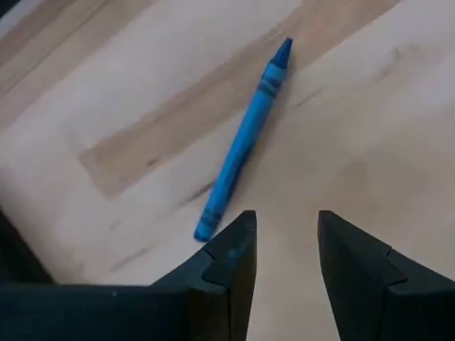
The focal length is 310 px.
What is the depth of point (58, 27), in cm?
13.4
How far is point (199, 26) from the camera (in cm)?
12.8
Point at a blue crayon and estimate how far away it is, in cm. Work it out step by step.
Pixel: (241, 142)
Opposite edges: (199, 242), (290, 38)
Span in the image = √((290 - 199)² + (242 - 38)²) = 223 px
Actual span ≈ 9.5 cm
Distance from the camera = focal length · actual span / span in the image = 310 · 9.5 / 223 = 13.2 cm
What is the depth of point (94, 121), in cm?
13.9
